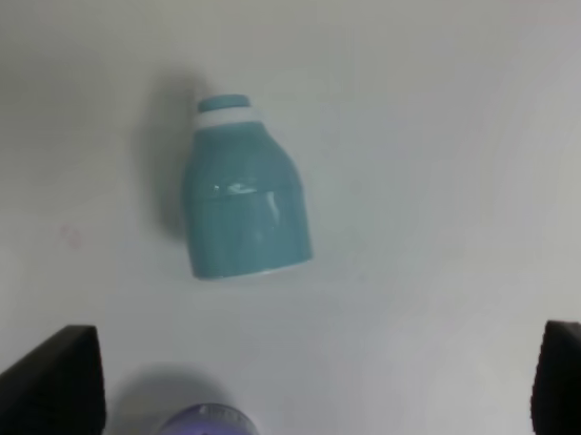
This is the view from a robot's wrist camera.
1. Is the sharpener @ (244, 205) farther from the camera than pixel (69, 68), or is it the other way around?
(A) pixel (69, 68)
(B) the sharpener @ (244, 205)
(A)
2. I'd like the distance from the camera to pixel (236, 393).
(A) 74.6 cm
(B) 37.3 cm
(B)
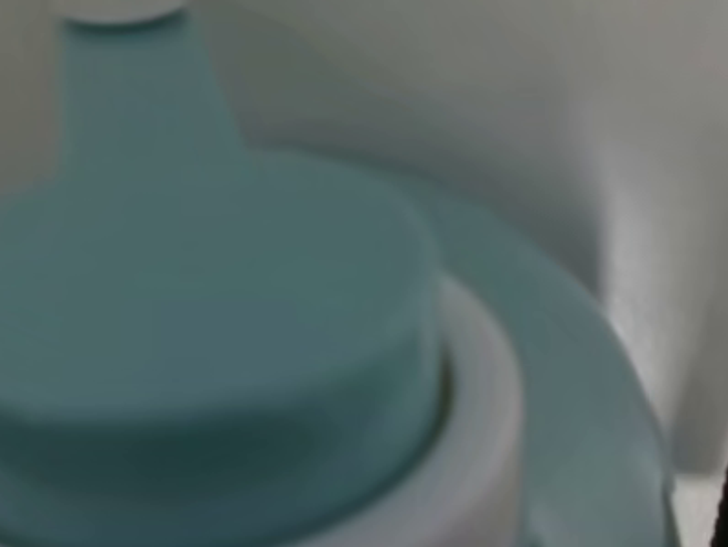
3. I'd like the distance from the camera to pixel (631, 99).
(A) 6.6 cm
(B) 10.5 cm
(B)
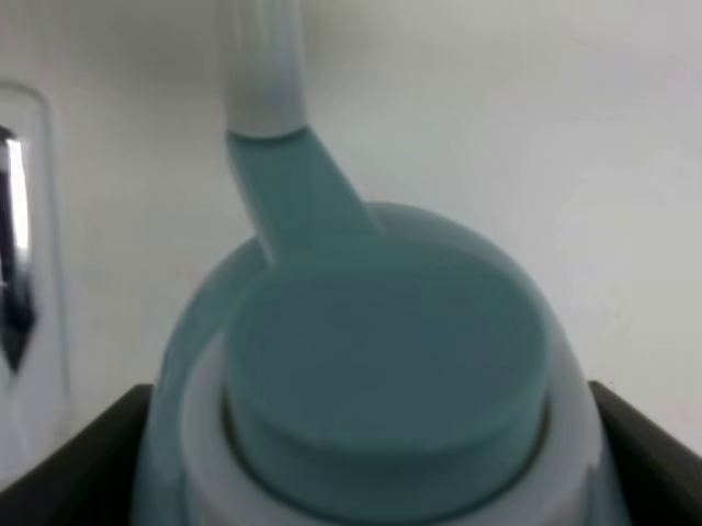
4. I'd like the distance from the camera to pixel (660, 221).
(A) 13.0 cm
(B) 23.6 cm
(B)
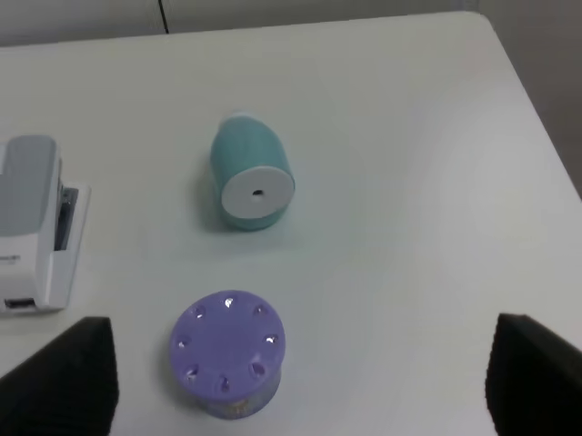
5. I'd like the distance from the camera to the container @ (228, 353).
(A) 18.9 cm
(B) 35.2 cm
(B)
